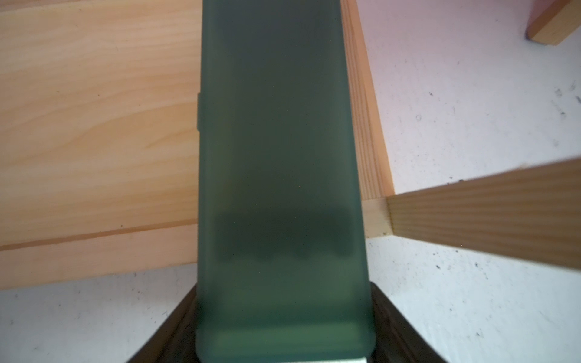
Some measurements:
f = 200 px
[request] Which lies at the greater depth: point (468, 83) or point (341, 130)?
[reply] Point (468, 83).
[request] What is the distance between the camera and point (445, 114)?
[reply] About 146 millimetres.
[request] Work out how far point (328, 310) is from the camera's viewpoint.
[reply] About 78 millimetres.
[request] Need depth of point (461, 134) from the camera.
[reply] About 143 millimetres.
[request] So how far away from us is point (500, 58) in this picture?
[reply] About 152 millimetres.
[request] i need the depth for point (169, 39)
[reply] About 139 millimetres.
